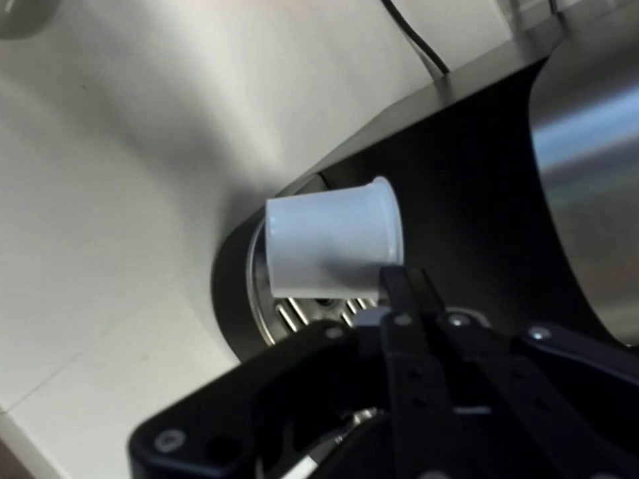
(1) Distance, the point at x=108, y=314 to the white coffee pod at x=334, y=243? Answer in a sentence.
Solution: Measured point to point, the point at x=108, y=314 and the white coffee pod at x=334, y=243 are 5.8 inches apart.
(2) For this image, determine the depth of the white coffee pod at x=334, y=243. Answer in a sentence.
Solution: The estimated depth of the white coffee pod at x=334, y=243 from the camera is 6.8 inches.
(3) Is the point at x=108, y=314 in front of the point at x=293, y=438, as seen from the camera? Yes or no?
Solution: No.
(4) I need to know which of the point at x=114, y=310 and the point at x=174, y=158 is farther from the camera. Answer in a sentence.
Solution: Of the point at x=114, y=310 and the point at x=174, y=158, the one farther from the camera is the point at x=174, y=158.
